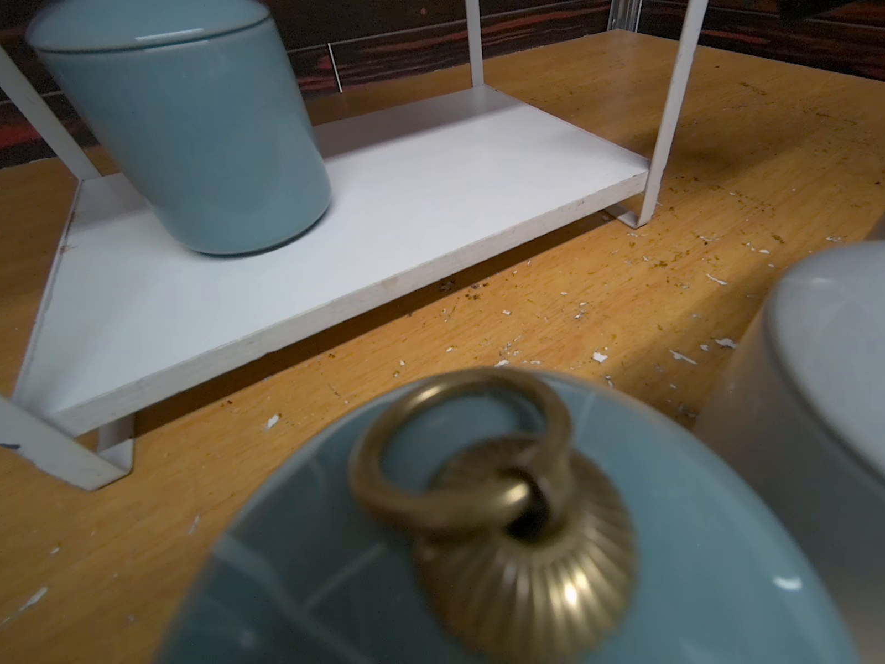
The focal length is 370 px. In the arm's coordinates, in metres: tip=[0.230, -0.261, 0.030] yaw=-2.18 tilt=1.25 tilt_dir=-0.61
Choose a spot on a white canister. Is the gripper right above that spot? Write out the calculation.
White canister: pixel (858, 413)
Going straight down, the gripper lands at: (499, 579)
Offset right in the picture ≈ 0.060 m
Offset up in the picture ≈ 0.003 m
Picture right, in the arm's axes = (cos(yaw), sin(yaw)) = (cos(-2.18), sin(-2.18)) = (-0.572, -0.820)
Picture up, in the arm's axes = (-sin(yaw), cos(yaw)) = (0.820, -0.572)
Move = offset right · picture right + offset up · picture up = 0.060 · (-0.572, -0.820) + 0.003 · (0.820, -0.572) = (-0.032, -0.051) m
Goal = tip + move = (0.230, -0.261) + (-0.032, -0.051) = (0.198, -0.312) m
Length of the move = √((-0.032)² + (-0.051)²) = 0.060 m
Lined up (within 0.02 m)? 0.060 ≥ 0.02, so no
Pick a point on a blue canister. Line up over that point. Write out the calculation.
Blue canister: pixel (176, 79)
Going straight down, the gripper lands at: (499, 579)
Offset right in the picture ≈ -0.102 m
Offset up in the picture ≈ 0.110 m
Picture right, in the arm's axes = (cos(yaw), sin(yaw)) = (cos(-2.18), sin(-2.18)) = (-0.572, -0.820)
Picture up, in the arm's axes = (-sin(yaw), cos(yaw)) = (0.820, -0.572)
Move = offset right · picture right + offset up · picture up = -0.102 · (-0.572, -0.820) + 0.110 · (0.820, -0.572) = (0.149, 0.021) m
Goal = tip + move = (0.230, -0.261) + (0.149, 0.021) = (0.379, -0.240) m
Length of the move = √(0.149² + 0.021²) = 0.150 m
Already lined up (within 0.02 m)? 0.150 ≥ 0.02, so no
